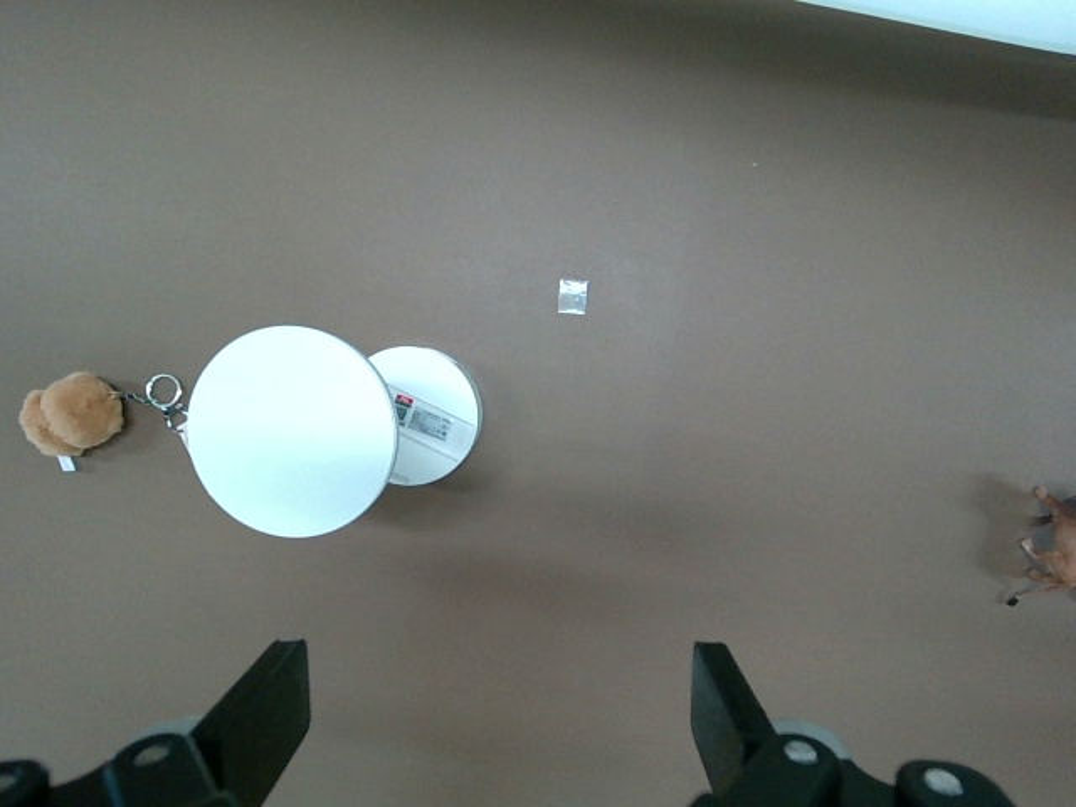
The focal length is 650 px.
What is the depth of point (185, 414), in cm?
57.9
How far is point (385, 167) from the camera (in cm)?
56.1
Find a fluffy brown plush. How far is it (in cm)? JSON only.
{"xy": [69, 416], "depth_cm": 53.9}
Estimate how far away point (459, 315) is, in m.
0.572
